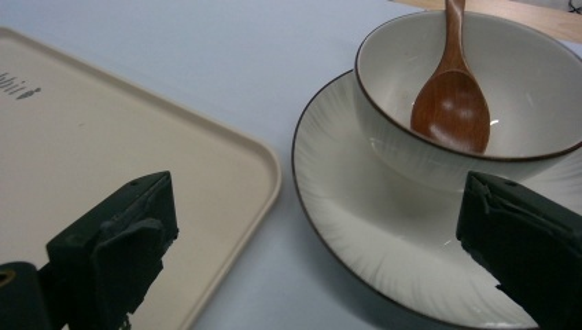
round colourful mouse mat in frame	False.
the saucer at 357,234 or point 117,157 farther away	Point 117,157.
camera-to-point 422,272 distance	15.8 cm.
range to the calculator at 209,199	Not in the image.
